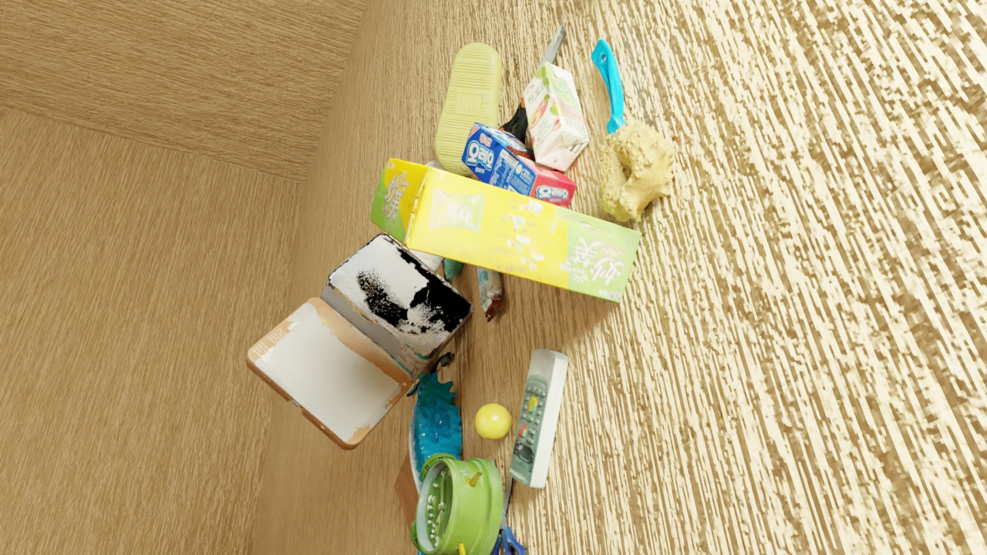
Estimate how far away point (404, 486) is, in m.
1.00
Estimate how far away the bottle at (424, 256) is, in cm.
110.0
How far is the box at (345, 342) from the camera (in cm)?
92.0
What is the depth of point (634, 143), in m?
0.65
